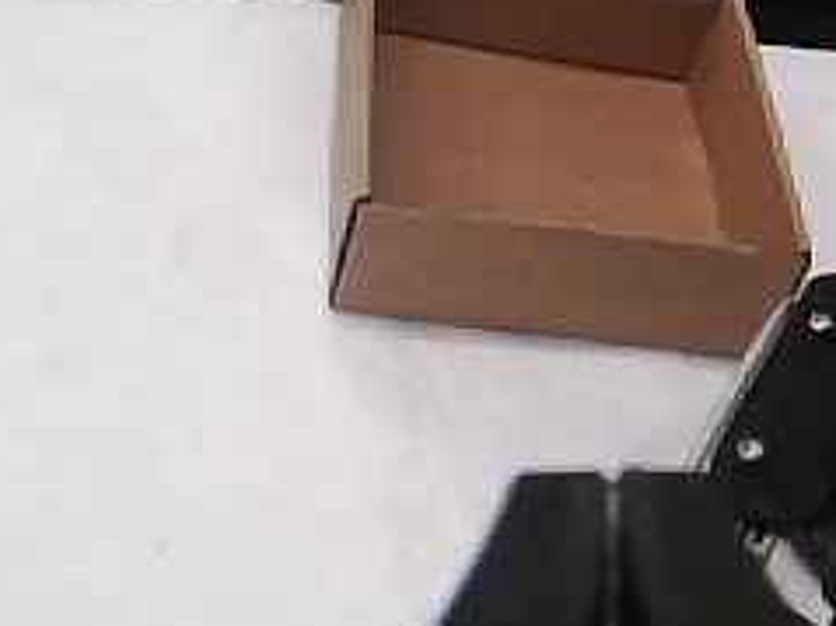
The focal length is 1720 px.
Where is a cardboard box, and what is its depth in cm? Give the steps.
Location: (561, 166)
Edge pixels: (337, 116), (789, 169)
Size in the image = √((789 - 337)² + (169 - 116)²) = 455 px
Real size ≈ 15.8 cm
Distance from the camera = focal length · real size / size in the image = 1720 · 15.8 / 455 = 59.7 cm
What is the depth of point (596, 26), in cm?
67.8
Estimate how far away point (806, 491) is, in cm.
34.3
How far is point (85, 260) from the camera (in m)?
0.548
